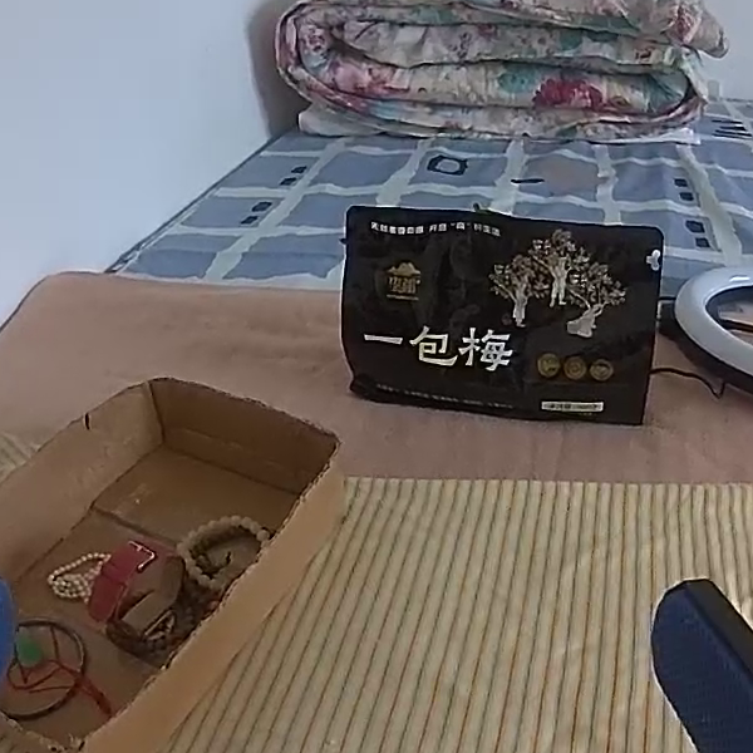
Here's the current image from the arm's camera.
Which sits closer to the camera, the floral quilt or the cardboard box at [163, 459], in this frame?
The cardboard box.
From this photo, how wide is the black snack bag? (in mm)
147 mm.
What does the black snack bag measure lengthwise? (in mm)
233 mm.
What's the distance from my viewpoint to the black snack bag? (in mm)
561 mm.
